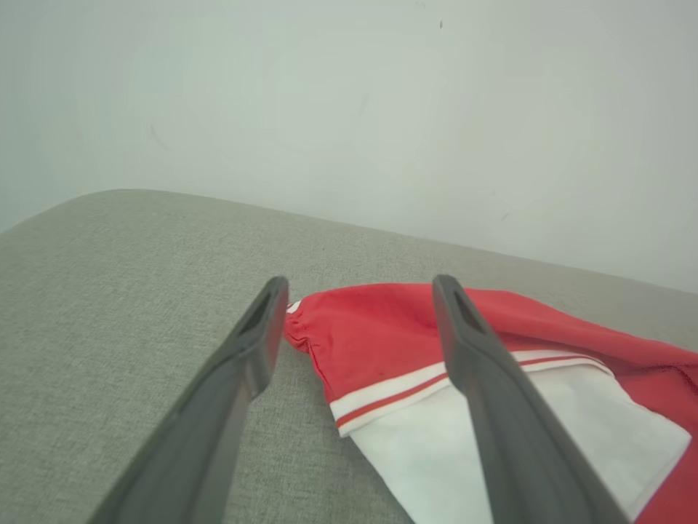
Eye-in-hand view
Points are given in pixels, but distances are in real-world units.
Based on this photo, what's the distance between point <352, 170> and point <248, 30>? approx. 241 mm
how much further is point <321, 145> than point <47, 392> from the cam approx. 370 mm
Could you estimate how far point <225, 372> is from the camera? approx. 75 mm
From this vantage point, how far off is point <478, 347>? approx. 76 mm
